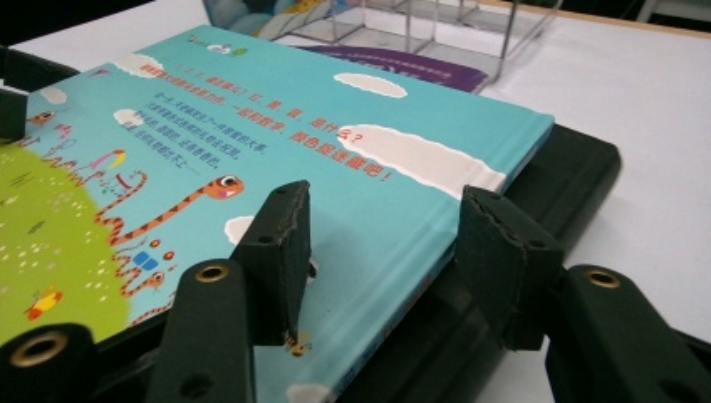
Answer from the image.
point (420,66) z distance from camera: 0.214 meters
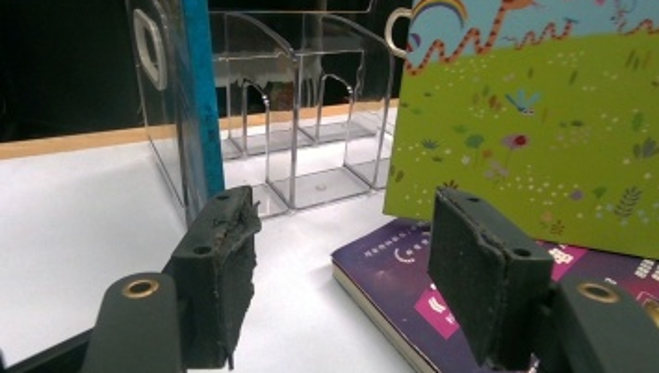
point (498,362) z distance from camera: 0.075 meters
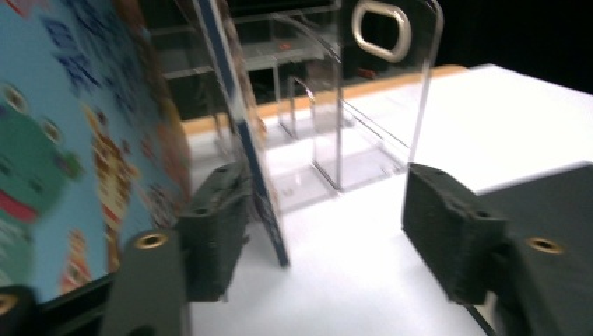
point (462,226) z distance from camera: 0.072 meters
